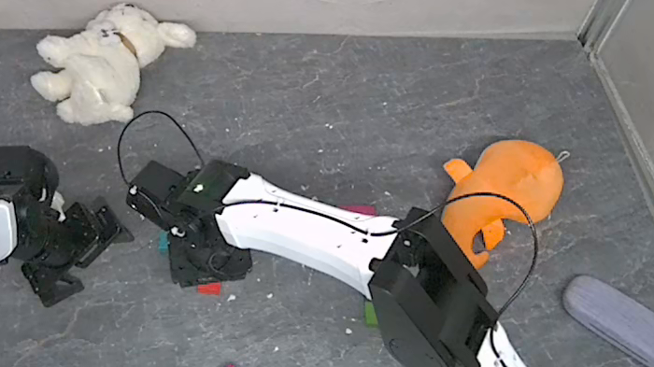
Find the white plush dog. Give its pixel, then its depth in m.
(92, 78), 1.043 m
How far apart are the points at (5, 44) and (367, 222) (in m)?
0.852
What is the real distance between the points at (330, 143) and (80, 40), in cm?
43.0
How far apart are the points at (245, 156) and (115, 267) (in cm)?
26.5
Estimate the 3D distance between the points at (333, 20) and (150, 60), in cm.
34.3
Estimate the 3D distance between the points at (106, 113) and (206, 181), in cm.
39.0
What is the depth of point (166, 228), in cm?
78.7
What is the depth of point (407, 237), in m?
0.600
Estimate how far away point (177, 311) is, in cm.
91.3
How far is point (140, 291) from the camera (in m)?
0.931
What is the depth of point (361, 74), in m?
1.187
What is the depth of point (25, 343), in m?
0.888
